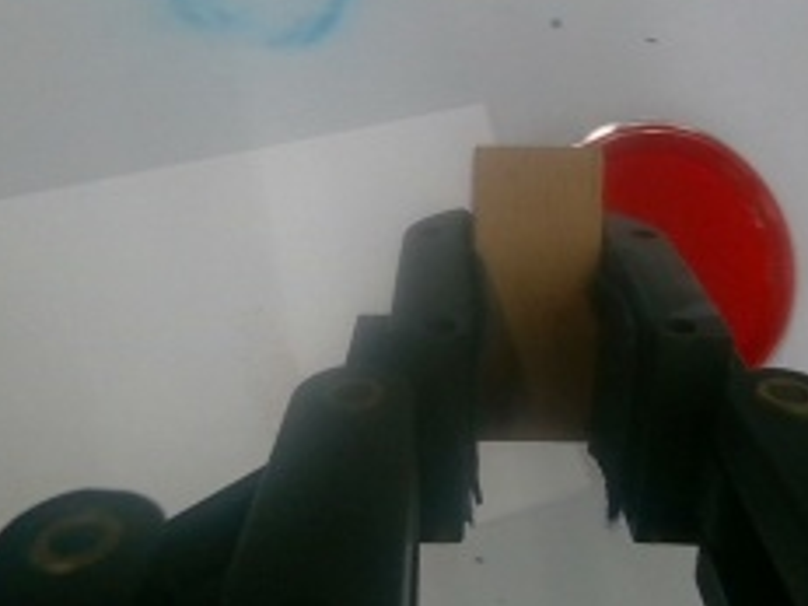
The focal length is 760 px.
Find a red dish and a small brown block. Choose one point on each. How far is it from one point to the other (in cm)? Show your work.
Red dish: at (715, 246), depth ≈ 20.5 cm
Small brown block: at (536, 257), depth ≈ 9.1 cm
Difference in the image plane ≈ 5.9 cm
Depth difference = 20.5 - 9.1 = 11.4 cm
Distance = sqrt(difference in the image plane^2 + depth difference^2) = sqrt(5.9^2 + 11.4^2) = 12.8 cm
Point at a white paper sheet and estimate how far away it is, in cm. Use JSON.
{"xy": [166, 292], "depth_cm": 19.1}
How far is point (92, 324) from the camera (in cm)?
18.7
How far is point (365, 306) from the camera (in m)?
0.199
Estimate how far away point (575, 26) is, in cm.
21.9
